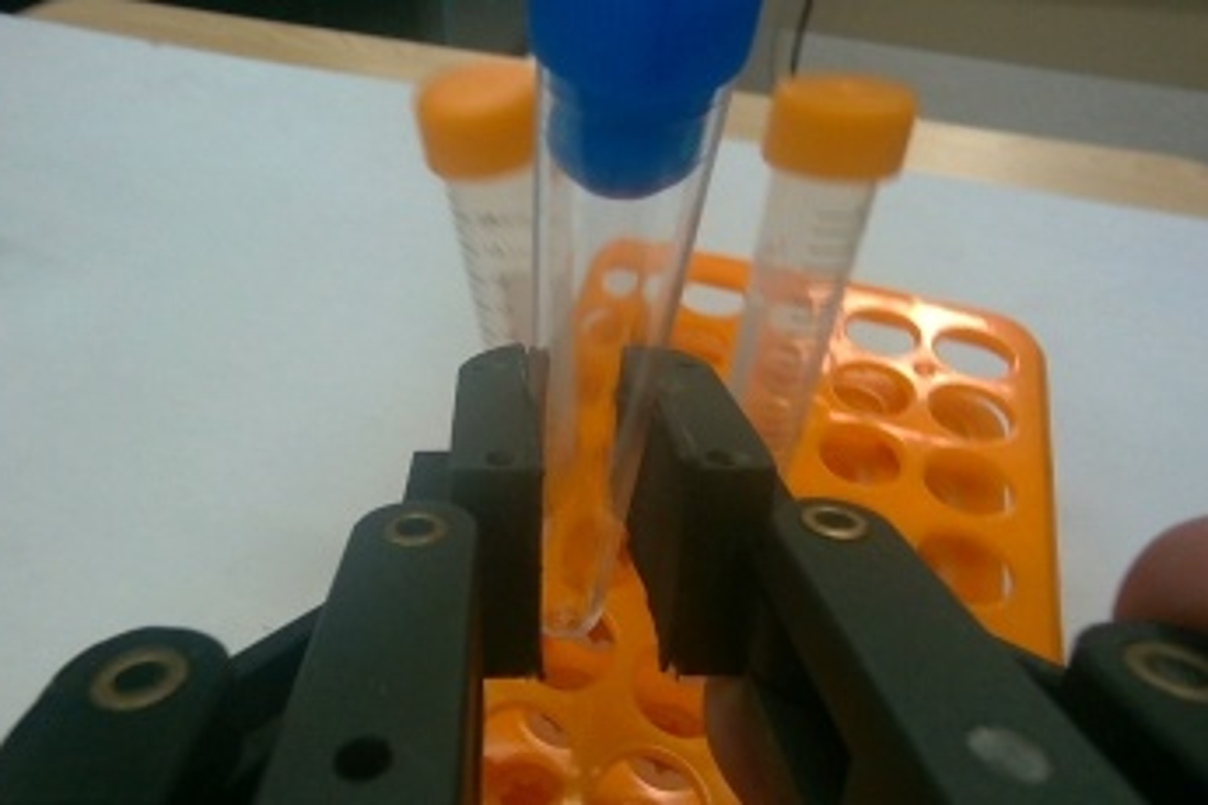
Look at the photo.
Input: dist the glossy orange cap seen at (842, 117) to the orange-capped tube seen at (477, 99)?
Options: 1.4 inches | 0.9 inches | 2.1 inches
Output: 2.1 inches
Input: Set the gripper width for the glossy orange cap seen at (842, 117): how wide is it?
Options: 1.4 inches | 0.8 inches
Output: 0.8 inches
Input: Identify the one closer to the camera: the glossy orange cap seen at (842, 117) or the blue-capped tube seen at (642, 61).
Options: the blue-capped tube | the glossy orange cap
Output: the blue-capped tube
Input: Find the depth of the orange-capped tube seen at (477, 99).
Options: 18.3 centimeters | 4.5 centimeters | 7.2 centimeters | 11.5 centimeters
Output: 11.5 centimeters
